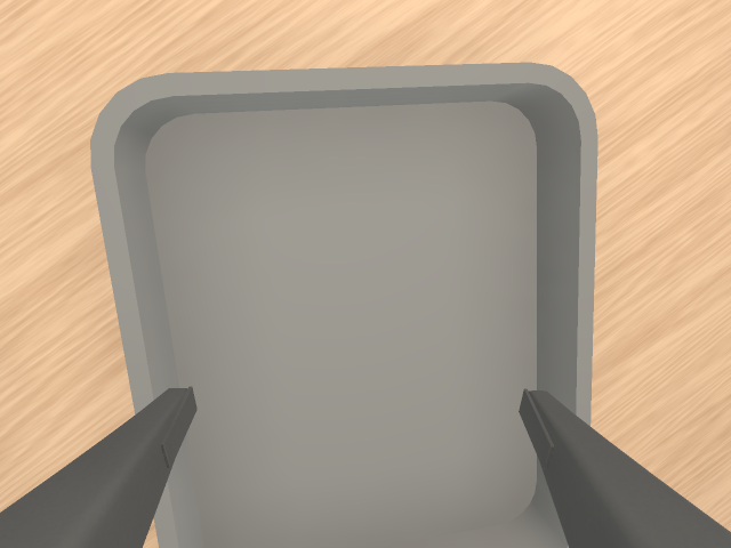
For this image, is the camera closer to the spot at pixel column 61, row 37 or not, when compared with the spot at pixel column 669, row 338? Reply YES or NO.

YES

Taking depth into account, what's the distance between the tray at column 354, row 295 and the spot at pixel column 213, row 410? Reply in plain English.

Roughly 72 mm.

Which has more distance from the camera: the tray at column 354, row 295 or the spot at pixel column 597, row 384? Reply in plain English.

The spot at pixel column 597, row 384, by depth.

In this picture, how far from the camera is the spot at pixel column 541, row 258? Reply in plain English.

180 mm.

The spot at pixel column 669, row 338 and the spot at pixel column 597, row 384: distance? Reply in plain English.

About 40 mm apart.

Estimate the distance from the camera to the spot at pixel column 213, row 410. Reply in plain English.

That's 173 mm.

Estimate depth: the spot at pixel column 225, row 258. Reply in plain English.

It's 164 mm away.

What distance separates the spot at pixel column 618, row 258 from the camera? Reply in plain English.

Around 193 mm.

